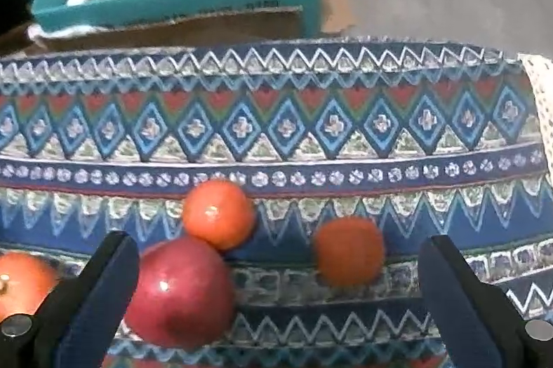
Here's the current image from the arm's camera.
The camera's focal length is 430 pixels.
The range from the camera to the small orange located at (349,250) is 25 centimetres.
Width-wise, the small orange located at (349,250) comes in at 4 centimetres.
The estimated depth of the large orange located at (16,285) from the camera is 22 centimetres.
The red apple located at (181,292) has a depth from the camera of 21 centimetres.
